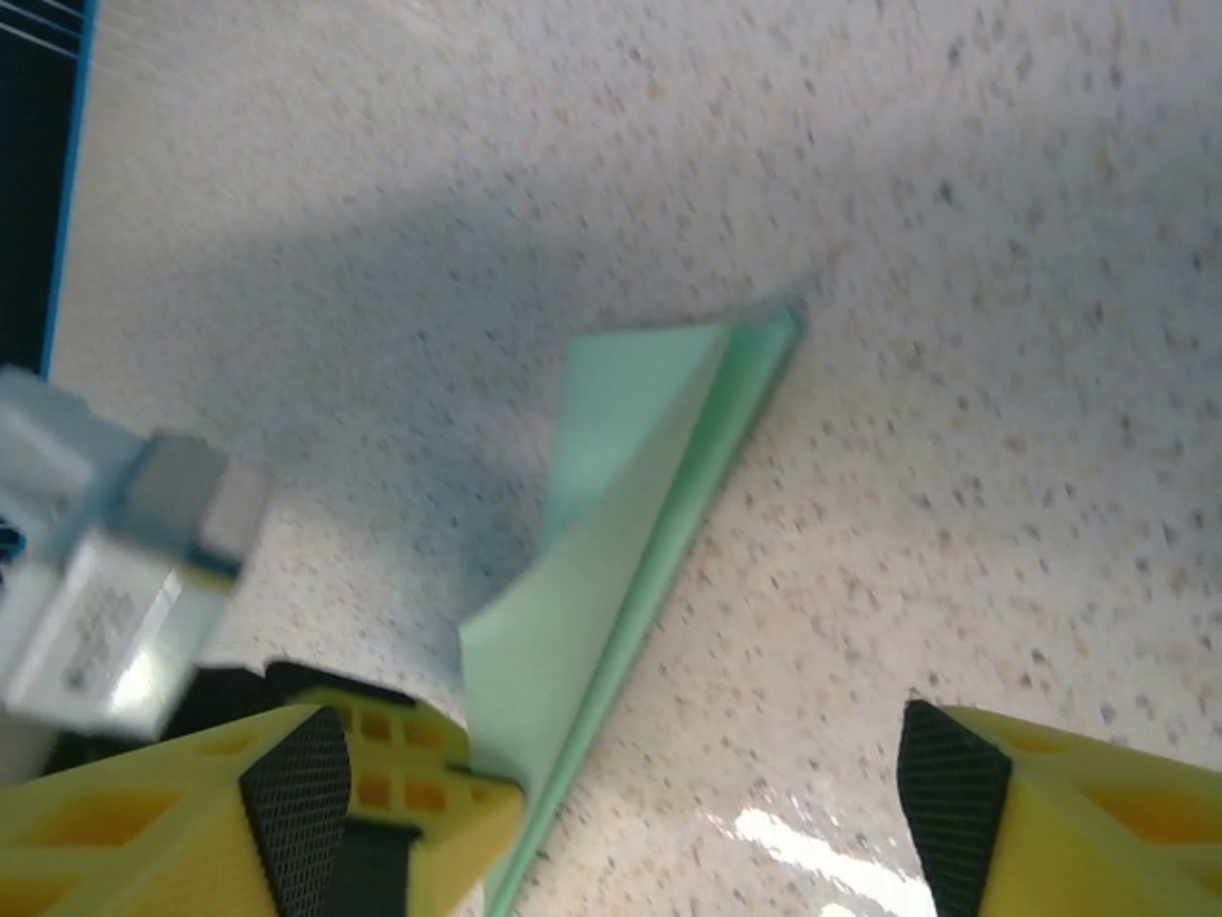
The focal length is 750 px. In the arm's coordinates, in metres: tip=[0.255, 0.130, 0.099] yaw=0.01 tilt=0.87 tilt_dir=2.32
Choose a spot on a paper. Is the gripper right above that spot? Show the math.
Paper: at (659, 405)
Going straight down, the gripper lands at: (889, 665)
Gap right in the image ≈ -0.058 m
Gap up in the image ≈ 0.067 m
Image right, in the arm's axes = (cos(yaw), sin(yaw)) = (cos(0.01), sin(0.01)) = (1.000, 0.010)
Image up, in the arm's axes = (-sin(yaw), cos(yaw)) = (-0.010, 1.000)
Move = gap right × image right + gap up × image up = -0.058 × (1.000, 0.010) + 0.067 × (-0.010, 1.000) = (-0.059, 0.066) m
Goal = tip + move = (0.255, 0.130) + (-0.059, 0.066) = (0.196, 0.196) m
Distance to move = √((-0.059)² + 0.066²) = 0.089 m
Lined up (within 0.02 m)? 0.089 ≥ 0.02, so no
